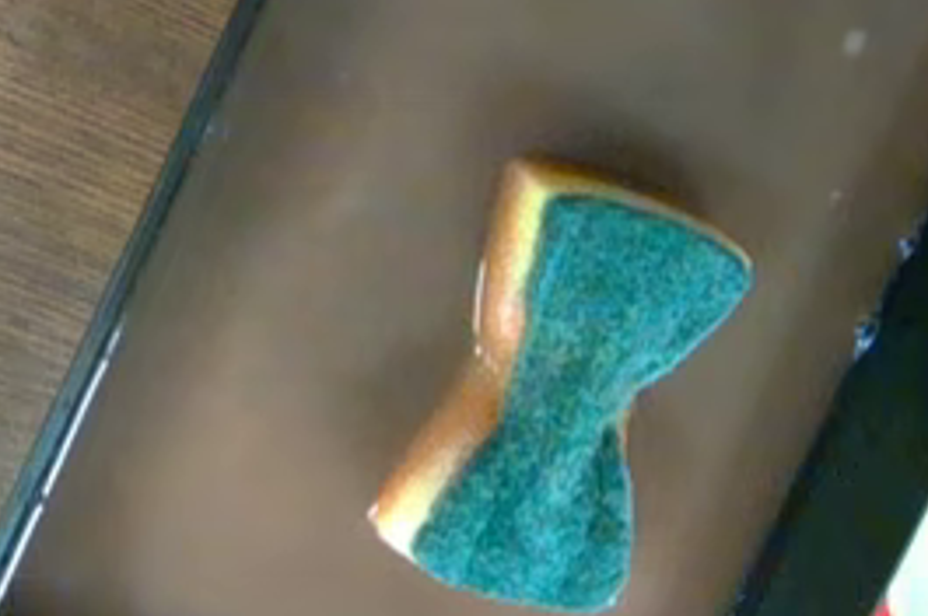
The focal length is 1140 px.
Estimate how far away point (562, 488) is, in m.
0.239
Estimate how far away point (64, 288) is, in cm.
24.3
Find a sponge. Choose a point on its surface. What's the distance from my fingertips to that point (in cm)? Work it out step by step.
Where the fingertips would meet: at (460, 547), depth ≈ 9.5 cm
Sponge: at (614, 281), depth ≈ 23.7 cm
Ahead = object depth - fingertip depth = 23.7 - 9.5 = 14.2 cm
Right of the fingertips ≈ 3.1 cm
Down from the fingertips ≈ -0.5 cm
Total distance = √(ahead² + right² + down²) = √(14.2² + 3.1² + (-0.5)²) = 14.5 cm
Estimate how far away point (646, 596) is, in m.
0.288
